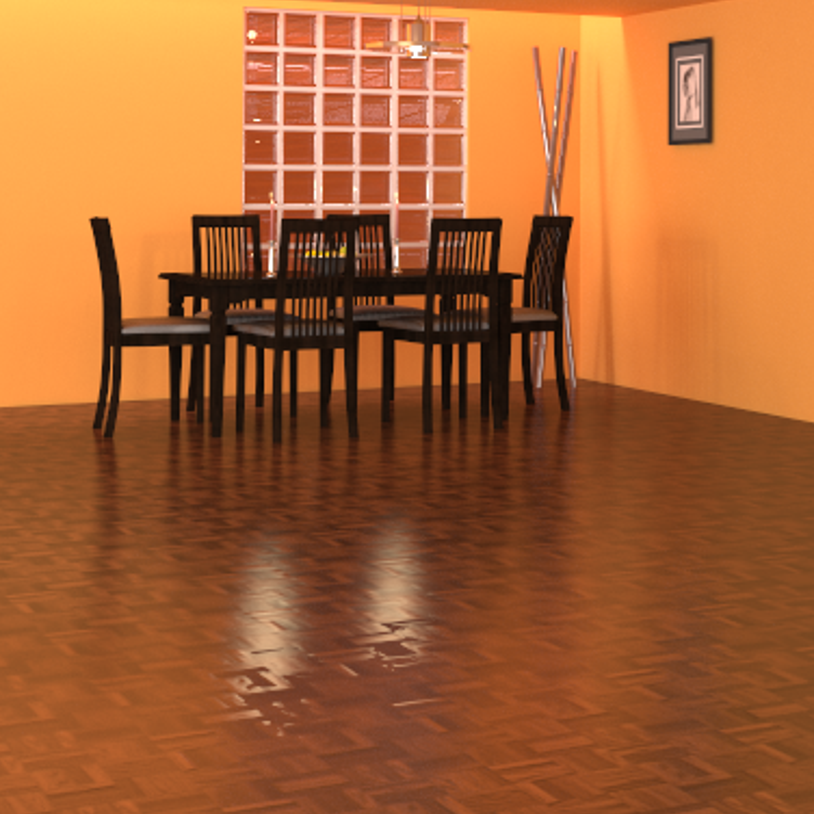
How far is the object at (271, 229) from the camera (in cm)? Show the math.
Endpoints: (272, 200), (266, 267)
Physical size: about 25.6 cm
Size in pixels = sqrt((272 - 266)^2 + (267 - 200)^2) = 67 px
Focal length: about 1920 px
Distance = focal length * physical size / size in pixels = 1920 * 25.6 / 67 = 733.6 cm
